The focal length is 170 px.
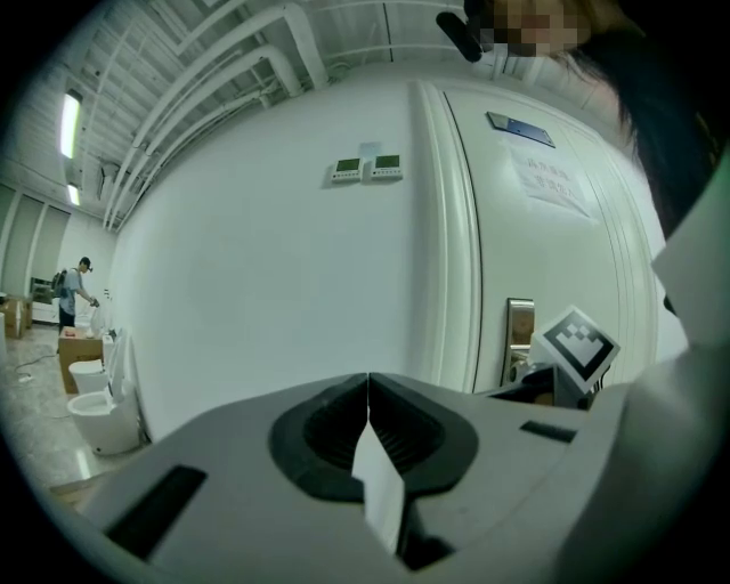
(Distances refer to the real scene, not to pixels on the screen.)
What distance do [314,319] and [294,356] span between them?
102 millimetres

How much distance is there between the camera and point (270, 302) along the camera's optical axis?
1.336 ft

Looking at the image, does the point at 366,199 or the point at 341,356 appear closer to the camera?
the point at 341,356

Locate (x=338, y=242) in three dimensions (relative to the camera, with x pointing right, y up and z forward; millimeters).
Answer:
(-67, 116, 397)

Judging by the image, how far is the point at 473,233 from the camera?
1.120 feet

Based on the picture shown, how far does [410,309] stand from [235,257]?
52.9 cm

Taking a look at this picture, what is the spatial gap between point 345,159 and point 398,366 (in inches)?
22.52

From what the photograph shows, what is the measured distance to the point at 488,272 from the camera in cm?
32.6

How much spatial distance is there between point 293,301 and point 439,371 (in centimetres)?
35.3

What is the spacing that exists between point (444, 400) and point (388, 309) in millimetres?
286

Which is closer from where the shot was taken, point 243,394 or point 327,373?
point 327,373

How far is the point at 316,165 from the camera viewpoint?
1.485ft

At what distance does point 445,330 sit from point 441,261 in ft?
0.438

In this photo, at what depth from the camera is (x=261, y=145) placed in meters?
0.541

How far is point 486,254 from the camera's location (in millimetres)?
331

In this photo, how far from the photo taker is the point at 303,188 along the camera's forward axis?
1.459 feet

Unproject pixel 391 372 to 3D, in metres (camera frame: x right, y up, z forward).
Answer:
(0.052, -0.167, 0.332)

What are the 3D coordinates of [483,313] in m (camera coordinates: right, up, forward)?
(0.242, -0.046, 0.318)

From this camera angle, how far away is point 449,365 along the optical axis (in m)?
0.301

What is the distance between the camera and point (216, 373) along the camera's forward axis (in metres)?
0.415

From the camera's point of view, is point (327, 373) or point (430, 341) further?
point (327, 373)
